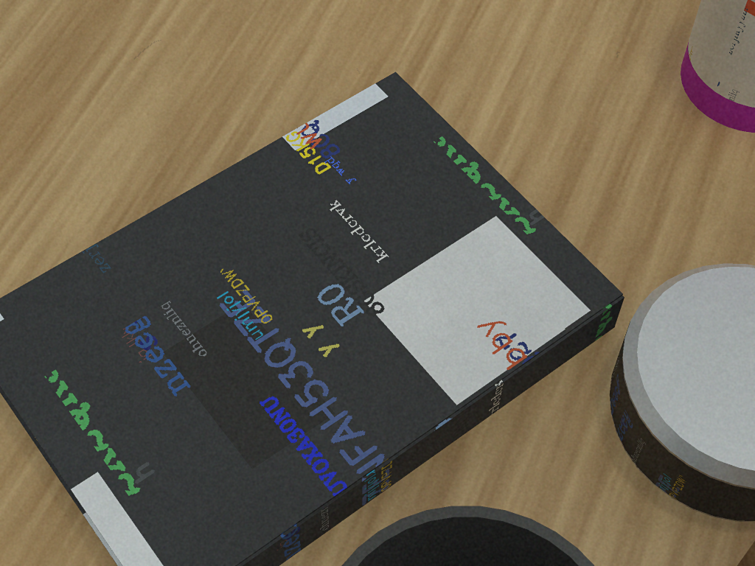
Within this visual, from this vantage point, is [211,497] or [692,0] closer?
[211,497]

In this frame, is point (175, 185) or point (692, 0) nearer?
point (175, 185)

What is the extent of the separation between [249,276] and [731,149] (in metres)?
0.204

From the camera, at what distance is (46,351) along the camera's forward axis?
42.7cm

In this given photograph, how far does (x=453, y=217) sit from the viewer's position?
18.07 inches

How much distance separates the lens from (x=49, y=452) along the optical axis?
40.7 centimetres

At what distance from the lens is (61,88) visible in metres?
0.520

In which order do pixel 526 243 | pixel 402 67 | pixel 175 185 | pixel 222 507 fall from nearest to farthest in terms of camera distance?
pixel 222 507 < pixel 526 243 < pixel 175 185 < pixel 402 67

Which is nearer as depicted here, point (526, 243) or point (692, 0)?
point (526, 243)

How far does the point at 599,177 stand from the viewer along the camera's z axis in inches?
19.58

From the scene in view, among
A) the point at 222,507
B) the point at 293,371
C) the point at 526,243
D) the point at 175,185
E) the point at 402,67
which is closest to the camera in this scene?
the point at 222,507

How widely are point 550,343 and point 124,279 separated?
15.1 centimetres

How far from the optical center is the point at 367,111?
1.594 ft

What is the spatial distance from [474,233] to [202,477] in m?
0.133

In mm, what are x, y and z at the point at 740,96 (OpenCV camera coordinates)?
(143, -74, 495)

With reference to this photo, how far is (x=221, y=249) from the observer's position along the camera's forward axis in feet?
1.478

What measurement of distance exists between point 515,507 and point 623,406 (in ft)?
0.163

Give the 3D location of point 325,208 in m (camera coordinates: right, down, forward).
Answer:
(-0.019, -0.027, 0.461)

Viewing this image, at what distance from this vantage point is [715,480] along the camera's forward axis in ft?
1.298

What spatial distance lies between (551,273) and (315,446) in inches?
4.20

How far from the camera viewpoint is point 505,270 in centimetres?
44.7

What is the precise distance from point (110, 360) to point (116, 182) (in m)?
0.096

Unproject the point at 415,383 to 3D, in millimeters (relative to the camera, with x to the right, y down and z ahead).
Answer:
(13, 34, 422)
